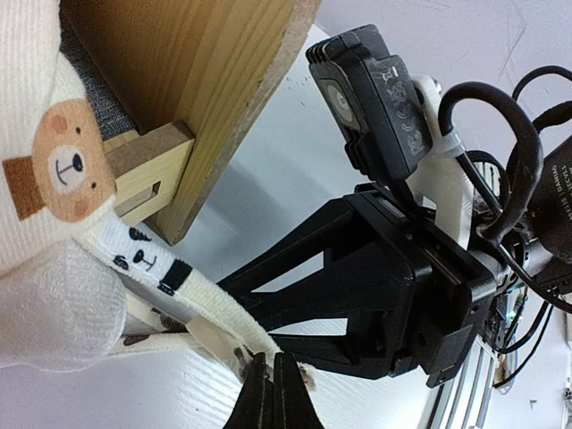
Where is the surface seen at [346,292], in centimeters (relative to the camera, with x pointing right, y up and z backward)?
(2.5, -3.0, -10.4)

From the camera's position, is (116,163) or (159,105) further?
(159,105)

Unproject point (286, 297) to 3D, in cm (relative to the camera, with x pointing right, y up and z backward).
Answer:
(0.3, -3.4, -11.4)

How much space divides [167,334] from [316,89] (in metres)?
0.272

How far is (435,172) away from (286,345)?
0.099m

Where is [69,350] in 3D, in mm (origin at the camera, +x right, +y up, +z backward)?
(-63, -43, -71)

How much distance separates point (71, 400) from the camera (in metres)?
0.112

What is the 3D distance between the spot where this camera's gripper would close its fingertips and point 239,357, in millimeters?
13

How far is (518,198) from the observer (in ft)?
0.282

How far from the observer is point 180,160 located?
103mm

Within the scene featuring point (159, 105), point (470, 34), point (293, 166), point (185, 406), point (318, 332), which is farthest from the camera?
point (470, 34)

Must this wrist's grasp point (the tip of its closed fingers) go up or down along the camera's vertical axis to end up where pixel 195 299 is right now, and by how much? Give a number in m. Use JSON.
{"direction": "up", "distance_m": 0.025}

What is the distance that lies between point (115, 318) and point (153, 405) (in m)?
0.092

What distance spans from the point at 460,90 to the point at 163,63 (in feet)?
0.342

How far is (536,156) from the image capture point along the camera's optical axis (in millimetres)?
72

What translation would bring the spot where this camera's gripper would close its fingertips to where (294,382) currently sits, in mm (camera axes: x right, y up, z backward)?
(5, 6, 20)

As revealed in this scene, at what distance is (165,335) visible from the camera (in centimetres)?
15.1

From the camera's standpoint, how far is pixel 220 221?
0.198m

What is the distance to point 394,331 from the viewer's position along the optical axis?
108 mm

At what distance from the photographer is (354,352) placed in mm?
122

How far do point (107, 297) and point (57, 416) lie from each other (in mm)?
110

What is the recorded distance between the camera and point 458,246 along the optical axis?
0.363 ft

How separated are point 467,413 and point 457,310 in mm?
234

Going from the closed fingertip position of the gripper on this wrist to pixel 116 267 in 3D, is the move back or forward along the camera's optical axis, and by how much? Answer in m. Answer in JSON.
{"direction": "back", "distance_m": 0.019}

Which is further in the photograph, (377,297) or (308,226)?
(308,226)

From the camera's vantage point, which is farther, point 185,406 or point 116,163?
point 185,406

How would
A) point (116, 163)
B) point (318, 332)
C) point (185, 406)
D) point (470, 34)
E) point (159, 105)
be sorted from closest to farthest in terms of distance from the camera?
point (116, 163) → point (159, 105) → point (185, 406) → point (318, 332) → point (470, 34)
